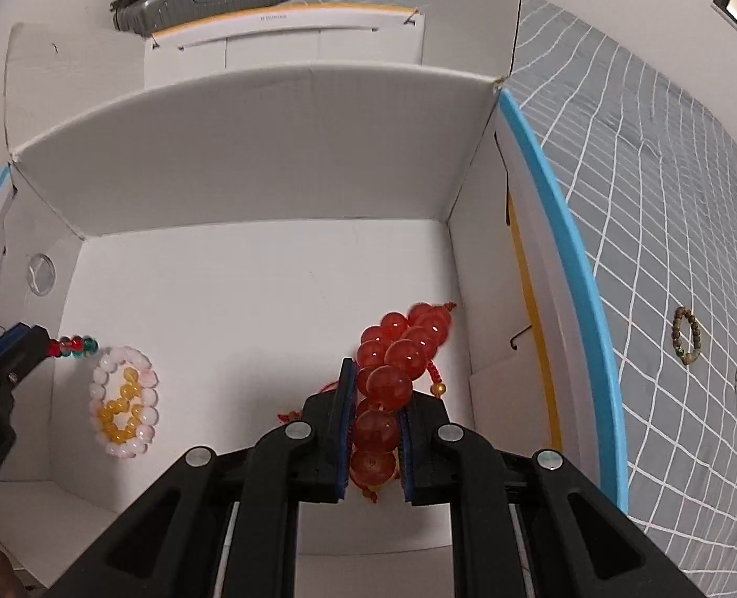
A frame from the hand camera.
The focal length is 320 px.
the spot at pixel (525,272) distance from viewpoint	12 cm
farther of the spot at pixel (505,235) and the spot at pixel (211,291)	the spot at pixel (211,291)
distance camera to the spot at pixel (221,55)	27 cm
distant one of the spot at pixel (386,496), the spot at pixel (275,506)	the spot at pixel (386,496)
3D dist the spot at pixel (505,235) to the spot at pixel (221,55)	37 cm
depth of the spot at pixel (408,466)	7 cm
